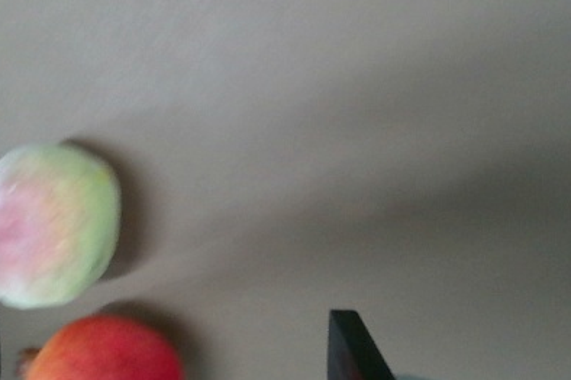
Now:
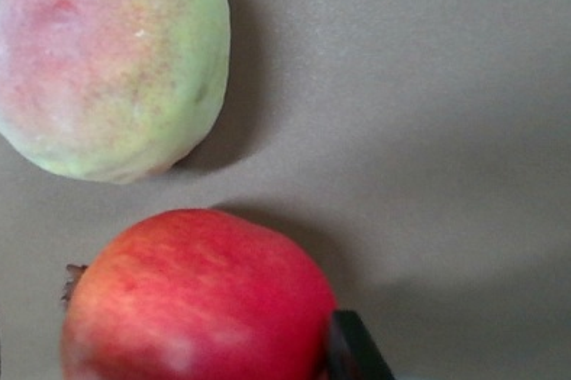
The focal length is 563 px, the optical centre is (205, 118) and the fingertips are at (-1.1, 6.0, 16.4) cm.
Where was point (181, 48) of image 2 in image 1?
[86, 246]
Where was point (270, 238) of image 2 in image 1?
[146, 340]
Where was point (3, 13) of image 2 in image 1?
out of view
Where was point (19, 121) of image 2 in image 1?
out of view
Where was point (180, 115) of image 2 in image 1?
[86, 277]
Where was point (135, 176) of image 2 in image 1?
[62, 304]
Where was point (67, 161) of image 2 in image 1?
[20, 303]
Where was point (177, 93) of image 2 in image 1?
[84, 268]
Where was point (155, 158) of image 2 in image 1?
[72, 297]
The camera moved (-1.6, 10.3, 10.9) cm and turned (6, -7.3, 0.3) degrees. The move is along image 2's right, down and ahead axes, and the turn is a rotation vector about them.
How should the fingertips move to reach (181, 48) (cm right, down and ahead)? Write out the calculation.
In image 1: (86, 246)
Lens distortion: small
Without the rotation = (86, 246) rotated by (-6, 7.3, -0.3) degrees = (158, 307)
Shift in y = 307 − 48 = 259 px
Pixels from centre = 307 − 118 = 189 px
Depth = (focal length × move down − pixels from centre × move ahead) ÷ shift = (563 × 10.3 − 189 × 10.9) ÷ 259 = (5798.9 − 2060.1) ÷ 259 = 3738.8 ÷ 259 = 14.4 cm
Right of the camera = (x − centre x) × depth ÷ focal length = (181 − 205) × 14.4 ÷ 563 = -0.6 cm
Down from the camera = (y − centre y) × depth ÷ focal length = (48 − 118) × 14.4 ÷ 563 = -1.8 cm
From the fingertips = (right, down, depth) − fingertips = (-0.6, -1.8, 14.4) − (-1.1, 6.0, 16.4) = (0.5, -7.8, -2.0) cm
Is that point where the fingertips would close? no
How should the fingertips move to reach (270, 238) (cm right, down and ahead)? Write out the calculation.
In image 1: (146, 340)
Lens distortion: small
Without the rotation = (146, 340) rotated by (-6, 7.3, -0.3) degrees = (218, 410)
Shift in y = 410 − 238 = 172 px
Pixels from centre = 410 − 118 = 292 px
Depth = (focal length × move down − pixels from centre × move ahead) ÷ shift = (563 × 10.3 − 292 × 10.9) ÷ 172 = (5798.9 − 3182.8) ÷ 172 = 2616.1 ÷ 172 = 15.2 cm
Right of the camera = (x − centre x) × depth ÷ focal length = (270 − 205) × 15.2 ÷ 563 = 1.8 cm
Down from the camera = (y − centre y) × depth ÷ focal length = (238 − 118) × 15.2 ÷ 563 = 3.2 cm
From the fingertips = (right, down, depth) − fingertips = (1.8, 3.2, 15.2) − (-1.1, 6.0, 16.4) = (2.9, -2.8, -1.2) cm
Is that point where the fingertips would close? no
